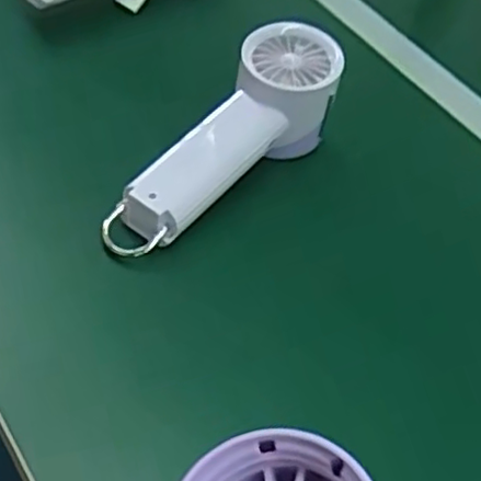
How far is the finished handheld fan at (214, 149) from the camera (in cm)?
45.3
